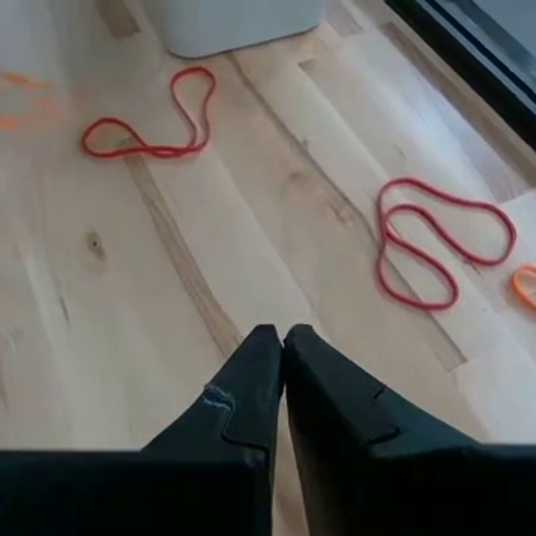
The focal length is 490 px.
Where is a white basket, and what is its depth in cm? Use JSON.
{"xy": [206, 27], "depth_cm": 33.2}
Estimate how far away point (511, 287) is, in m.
0.267
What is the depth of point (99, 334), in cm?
25.8
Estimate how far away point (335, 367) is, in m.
0.083
